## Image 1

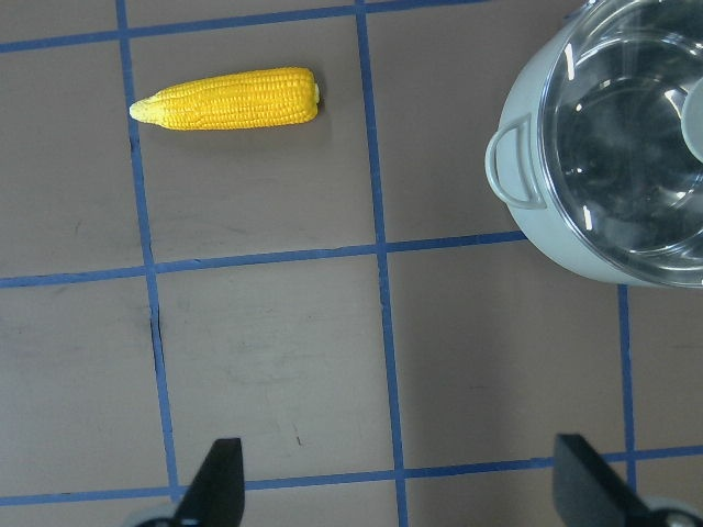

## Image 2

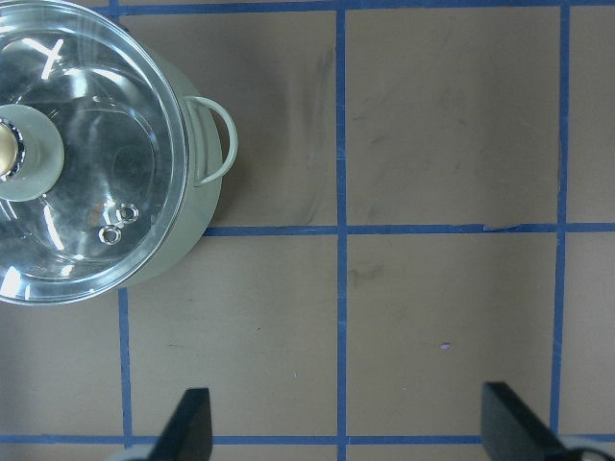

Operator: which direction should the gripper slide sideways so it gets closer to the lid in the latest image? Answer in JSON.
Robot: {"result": "left"}
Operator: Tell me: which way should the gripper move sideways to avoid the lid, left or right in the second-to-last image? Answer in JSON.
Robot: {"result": "left"}
